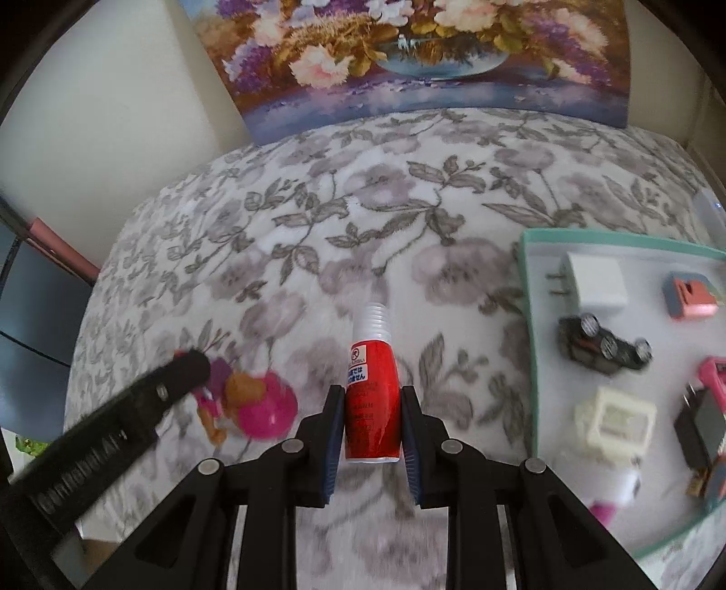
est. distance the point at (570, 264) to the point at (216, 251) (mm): 342
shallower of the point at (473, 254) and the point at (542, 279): point at (542, 279)
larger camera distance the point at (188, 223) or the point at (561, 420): point at (188, 223)
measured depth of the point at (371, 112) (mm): 308
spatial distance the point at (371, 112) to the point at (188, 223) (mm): 313
